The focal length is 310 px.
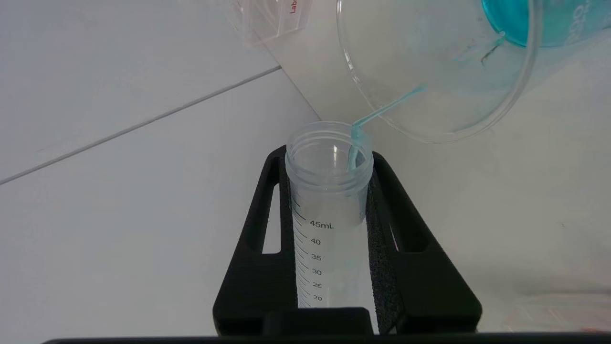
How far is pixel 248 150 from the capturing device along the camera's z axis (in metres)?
0.38

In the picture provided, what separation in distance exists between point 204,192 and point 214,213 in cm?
2.8

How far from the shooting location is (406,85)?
0.27m

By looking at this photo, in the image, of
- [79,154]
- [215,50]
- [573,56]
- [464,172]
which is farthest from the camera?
[215,50]

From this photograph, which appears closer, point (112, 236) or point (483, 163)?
point (483, 163)

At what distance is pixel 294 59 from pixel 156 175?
21.9cm

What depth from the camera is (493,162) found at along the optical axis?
0.765ft

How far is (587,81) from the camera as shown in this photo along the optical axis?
16.0cm

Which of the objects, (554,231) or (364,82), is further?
(364,82)

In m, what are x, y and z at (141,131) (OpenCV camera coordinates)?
(-0.194, -0.047, 0.370)

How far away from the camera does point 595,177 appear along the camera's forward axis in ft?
0.58

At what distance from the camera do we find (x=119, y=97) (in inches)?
15.01

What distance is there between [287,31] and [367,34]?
0.310 ft

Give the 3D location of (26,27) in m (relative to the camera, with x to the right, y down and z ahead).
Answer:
(-0.350, -0.180, 0.387)

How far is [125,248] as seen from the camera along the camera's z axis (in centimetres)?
31.7

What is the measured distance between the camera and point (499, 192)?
0.24m

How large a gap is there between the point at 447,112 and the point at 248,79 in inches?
10.68
